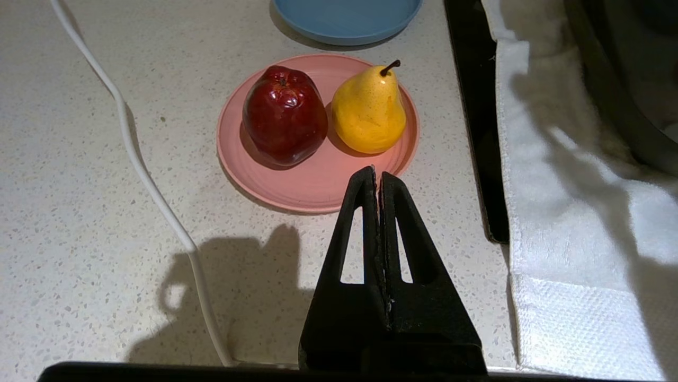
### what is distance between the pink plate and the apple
7.6cm

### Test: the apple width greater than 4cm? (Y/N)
Y

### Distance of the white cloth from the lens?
29.4cm

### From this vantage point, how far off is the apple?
26.7cm

